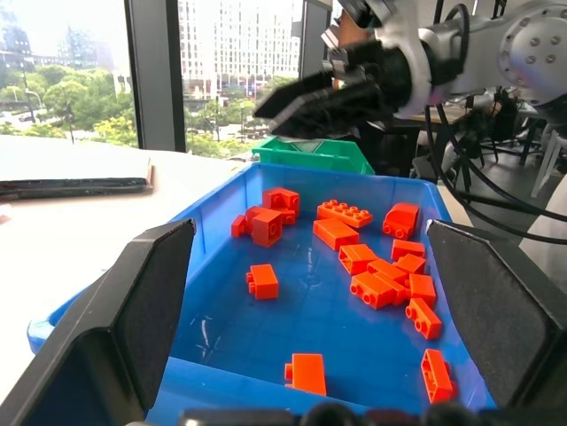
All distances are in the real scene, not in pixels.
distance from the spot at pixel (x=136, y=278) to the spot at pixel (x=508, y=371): 0.075 m
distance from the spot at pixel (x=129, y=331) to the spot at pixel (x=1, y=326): 0.272 m
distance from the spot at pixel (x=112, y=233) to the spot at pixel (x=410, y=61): 0.350 m
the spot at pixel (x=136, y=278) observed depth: 0.066 m
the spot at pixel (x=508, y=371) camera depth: 0.069 m
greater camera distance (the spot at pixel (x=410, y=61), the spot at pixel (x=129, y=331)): the spot at pixel (x=410, y=61)
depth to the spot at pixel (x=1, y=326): 0.255 m
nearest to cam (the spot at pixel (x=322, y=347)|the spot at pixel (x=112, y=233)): the spot at pixel (x=322, y=347)
